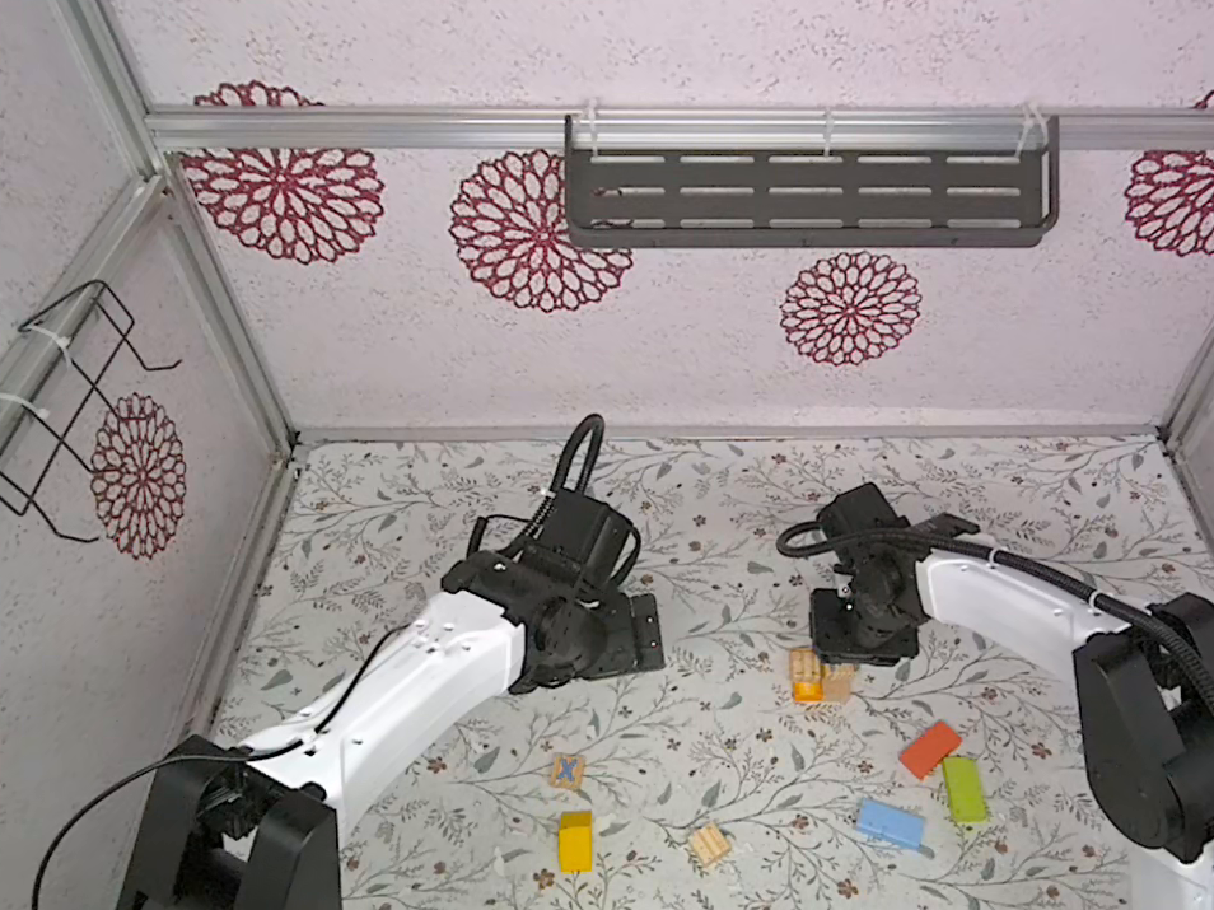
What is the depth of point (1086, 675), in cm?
55.2
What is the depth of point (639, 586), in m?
1.090
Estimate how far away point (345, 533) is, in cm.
114.0
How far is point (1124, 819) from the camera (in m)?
0.565
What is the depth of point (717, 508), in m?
1.165
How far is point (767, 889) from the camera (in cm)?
86.9
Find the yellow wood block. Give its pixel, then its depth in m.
(575, 833), 0.884 m
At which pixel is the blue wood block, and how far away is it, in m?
(877, 820), 0.902 m
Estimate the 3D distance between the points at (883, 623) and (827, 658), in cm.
10.4
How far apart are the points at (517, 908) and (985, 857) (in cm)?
43.7
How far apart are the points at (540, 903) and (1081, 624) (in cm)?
55.0
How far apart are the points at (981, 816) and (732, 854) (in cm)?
24.2
